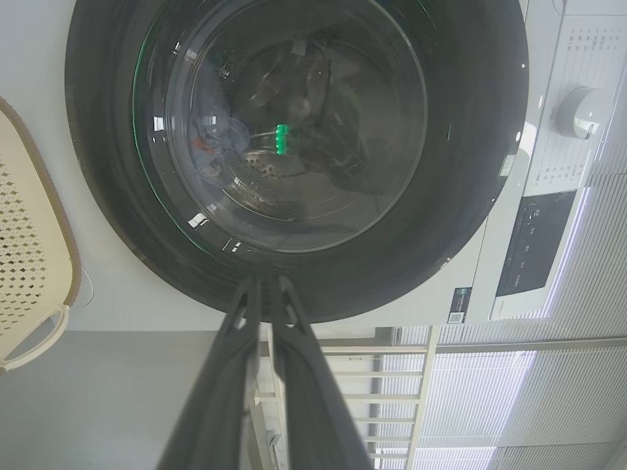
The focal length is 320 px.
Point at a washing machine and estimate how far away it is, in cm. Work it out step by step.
Pixel: (342, 144)
Edge pixels: (80, 164), (590, 164)
Apparent size = 590 − 80 = 510 px
Real size ≈ 64.9 cm
Distance = focal length × real size ÷ apparent size = 320 × 64.9 ÷ 510 = 40.7 cm
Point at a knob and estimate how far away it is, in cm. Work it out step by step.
Pixel: (583, 111)
Edge pixels: (579, 138), (587, 87)
Apparent size = √((587 − 579)² + (138 − 87)²) = 52 px
Real size ≈ 5.9 cm
Distance = focal length × real size ÷ apparent size = 320 × 5.9 ÷ 52 = 36.3 cm
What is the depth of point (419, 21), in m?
0.318
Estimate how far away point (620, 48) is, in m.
0.340
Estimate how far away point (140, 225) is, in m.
0.405
